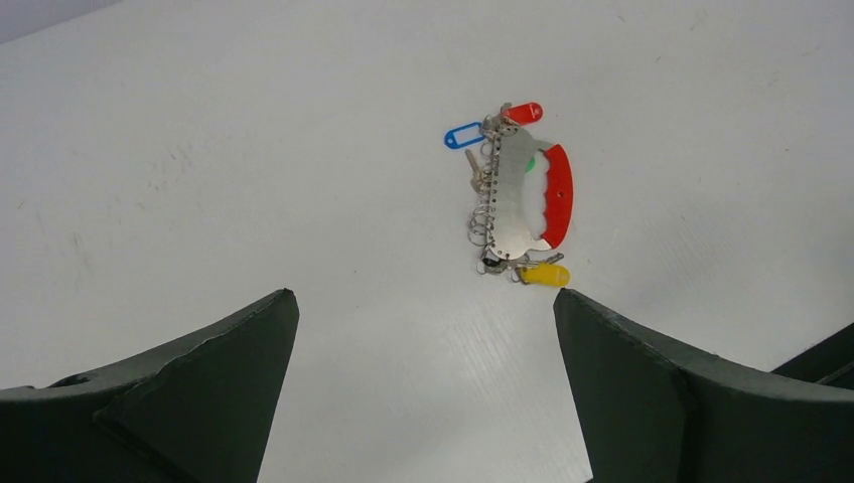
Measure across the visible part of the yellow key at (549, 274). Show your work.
Real span ≈ 5.1 cm
Endpoints: (519, 271), (570, 277)
Span in the image = √((570 − 519)² + (277 − 271)²) = 51 px
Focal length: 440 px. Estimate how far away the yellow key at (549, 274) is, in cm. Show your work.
Depth = focal length × real span / span in the image = 440 × 5.1 / 51 = 44.0 cm
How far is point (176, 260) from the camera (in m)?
0.444
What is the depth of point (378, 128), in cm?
48.6
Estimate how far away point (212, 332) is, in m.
0.102
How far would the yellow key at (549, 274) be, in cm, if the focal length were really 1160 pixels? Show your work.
Depth = focal length × real span / span in the image = 1160 × 5.1 / 51 = 116.0 cm
